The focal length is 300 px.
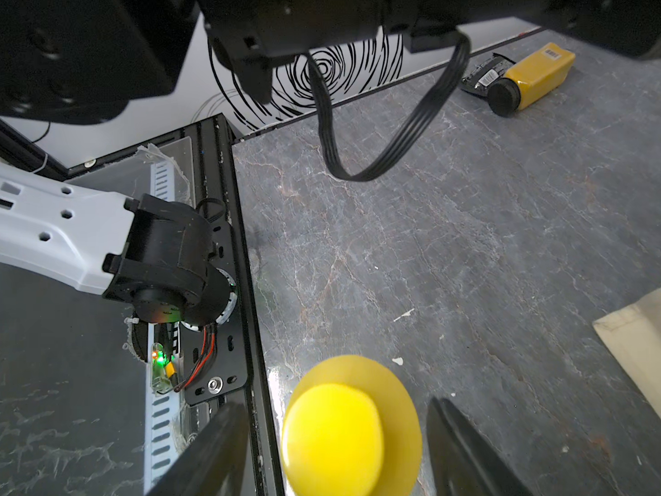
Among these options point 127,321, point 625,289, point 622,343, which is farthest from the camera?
point 127,321

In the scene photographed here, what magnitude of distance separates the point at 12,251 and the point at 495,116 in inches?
20.43

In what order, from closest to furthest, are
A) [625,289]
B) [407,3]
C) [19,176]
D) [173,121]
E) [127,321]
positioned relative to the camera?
[407,3]
[19,176]
[625,289]
[127,321]
[173,121]

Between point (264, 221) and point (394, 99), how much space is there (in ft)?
0.876

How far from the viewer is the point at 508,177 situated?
374 millimetres

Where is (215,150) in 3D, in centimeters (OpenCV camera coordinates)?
(-18.3, -14.6, 48.6)

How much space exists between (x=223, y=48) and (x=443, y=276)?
301 millimetres

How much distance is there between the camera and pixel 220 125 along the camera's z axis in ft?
1.685

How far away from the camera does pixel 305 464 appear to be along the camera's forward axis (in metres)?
0.079

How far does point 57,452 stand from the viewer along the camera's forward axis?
1.077 feet

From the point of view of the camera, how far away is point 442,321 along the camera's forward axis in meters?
0.317

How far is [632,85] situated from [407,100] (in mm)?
297

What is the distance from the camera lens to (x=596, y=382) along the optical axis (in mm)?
271

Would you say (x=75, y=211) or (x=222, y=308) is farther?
(x=222, y=308)

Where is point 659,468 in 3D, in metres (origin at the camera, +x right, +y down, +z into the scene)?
(0.262, 0.164, 0.240)

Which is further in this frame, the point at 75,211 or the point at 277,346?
the point at 277,346

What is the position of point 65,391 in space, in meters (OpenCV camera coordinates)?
(-0.303, 0.153, 0.356)

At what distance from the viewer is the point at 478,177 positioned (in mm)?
381

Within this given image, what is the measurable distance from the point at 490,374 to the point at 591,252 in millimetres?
169

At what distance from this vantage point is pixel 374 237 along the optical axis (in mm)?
372

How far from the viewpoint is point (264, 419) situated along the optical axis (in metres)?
0.308

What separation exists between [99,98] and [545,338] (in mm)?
365

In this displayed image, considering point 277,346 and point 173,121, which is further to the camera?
point 173,121
